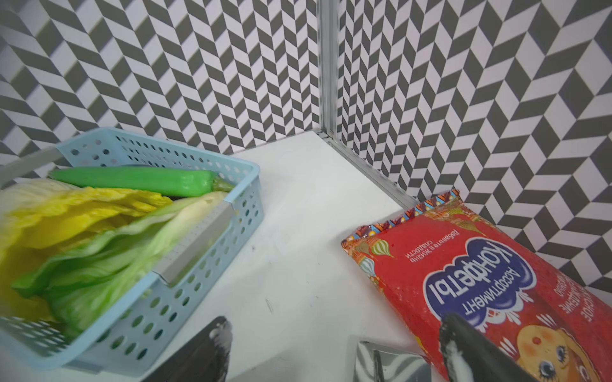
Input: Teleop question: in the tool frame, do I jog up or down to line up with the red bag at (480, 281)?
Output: down
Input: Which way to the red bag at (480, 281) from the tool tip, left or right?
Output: right
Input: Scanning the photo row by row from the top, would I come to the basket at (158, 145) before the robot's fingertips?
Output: yes
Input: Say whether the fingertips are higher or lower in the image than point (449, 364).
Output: higher
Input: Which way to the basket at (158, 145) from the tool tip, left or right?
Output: left
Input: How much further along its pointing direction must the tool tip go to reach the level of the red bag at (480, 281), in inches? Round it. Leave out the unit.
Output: 3
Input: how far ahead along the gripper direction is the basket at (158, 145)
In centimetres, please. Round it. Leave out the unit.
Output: 24
